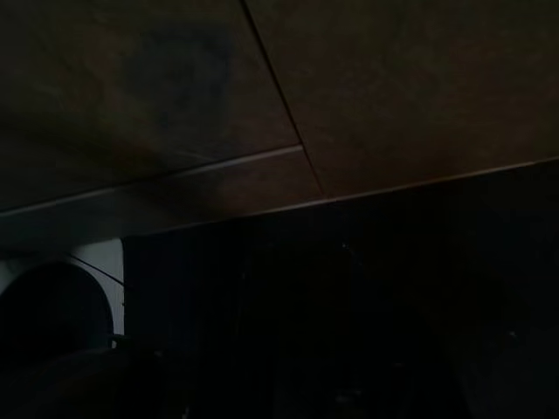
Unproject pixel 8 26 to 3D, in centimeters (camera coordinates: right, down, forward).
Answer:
(-14.3, -9.3, 18.3)

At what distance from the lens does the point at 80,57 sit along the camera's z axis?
0.210m

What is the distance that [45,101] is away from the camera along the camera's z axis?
0.813 feet

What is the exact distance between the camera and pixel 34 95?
24.0 centimetres

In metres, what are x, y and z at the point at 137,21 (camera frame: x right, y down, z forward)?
(-0.079, -0.100, 0.190)

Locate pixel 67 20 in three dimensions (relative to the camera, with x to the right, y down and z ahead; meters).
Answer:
(-0.112, -0.097, 0.183)

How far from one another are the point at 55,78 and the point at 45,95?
0.023 m

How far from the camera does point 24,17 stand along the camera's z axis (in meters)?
0.178

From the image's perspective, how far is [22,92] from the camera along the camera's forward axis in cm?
23.7

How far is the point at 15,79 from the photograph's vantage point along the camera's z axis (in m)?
0.224

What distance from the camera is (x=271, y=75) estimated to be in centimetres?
25.1

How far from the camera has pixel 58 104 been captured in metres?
0.252

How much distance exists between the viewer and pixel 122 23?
0.190 meters
